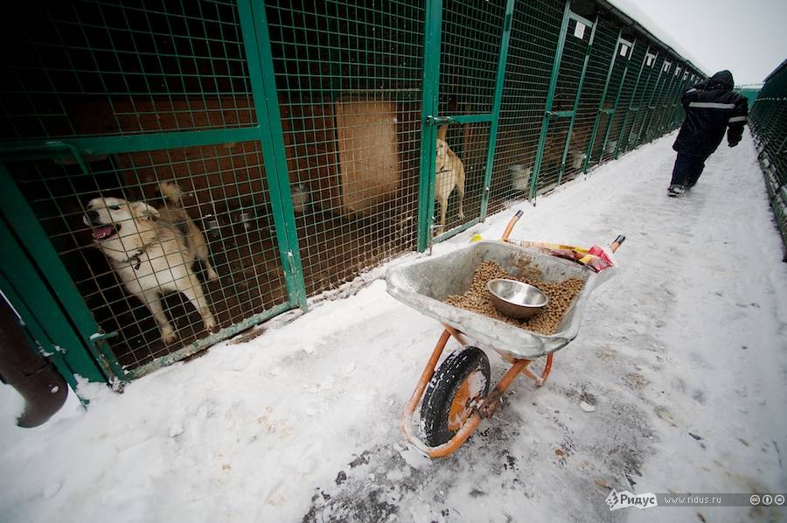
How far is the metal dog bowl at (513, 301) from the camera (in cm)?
187.1
